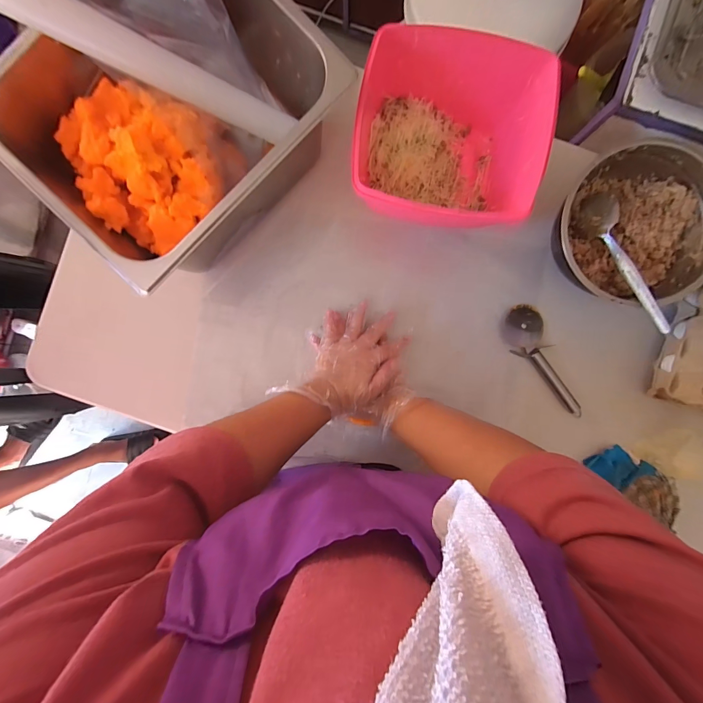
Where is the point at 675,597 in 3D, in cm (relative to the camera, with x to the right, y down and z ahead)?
(16.4, 12.4, 16.8)

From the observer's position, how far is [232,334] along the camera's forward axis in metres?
0.49

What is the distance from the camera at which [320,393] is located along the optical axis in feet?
1.32

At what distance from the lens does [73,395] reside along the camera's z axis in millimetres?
489

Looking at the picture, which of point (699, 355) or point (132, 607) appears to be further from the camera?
point (699, 355)

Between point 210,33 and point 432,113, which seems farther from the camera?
point 432,113

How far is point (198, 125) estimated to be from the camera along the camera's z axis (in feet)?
1.24

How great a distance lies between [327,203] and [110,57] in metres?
0.27

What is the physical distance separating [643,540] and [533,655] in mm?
170

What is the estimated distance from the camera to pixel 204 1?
1.114 feet

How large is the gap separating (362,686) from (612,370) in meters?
0.55

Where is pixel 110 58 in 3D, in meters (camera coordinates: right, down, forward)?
(-0.253, -0.308, 0.349)

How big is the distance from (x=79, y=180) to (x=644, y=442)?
805 millimetres

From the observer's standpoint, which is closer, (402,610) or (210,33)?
(402,610)

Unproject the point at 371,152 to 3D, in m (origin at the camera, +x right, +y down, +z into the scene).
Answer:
(0.027, -0.264, 0.440)

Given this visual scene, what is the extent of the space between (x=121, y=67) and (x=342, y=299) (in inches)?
14.11

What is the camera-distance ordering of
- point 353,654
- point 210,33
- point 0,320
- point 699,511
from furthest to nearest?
point 0,320, point 699,511, point 210,33, point 353,654

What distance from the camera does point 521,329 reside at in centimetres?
48.9

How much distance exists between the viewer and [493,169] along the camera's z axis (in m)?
0.47

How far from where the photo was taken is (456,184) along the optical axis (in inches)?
18.47

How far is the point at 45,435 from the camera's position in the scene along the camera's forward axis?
125.3cm

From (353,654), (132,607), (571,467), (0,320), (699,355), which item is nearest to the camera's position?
(353,654)

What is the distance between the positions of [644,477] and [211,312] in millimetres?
670
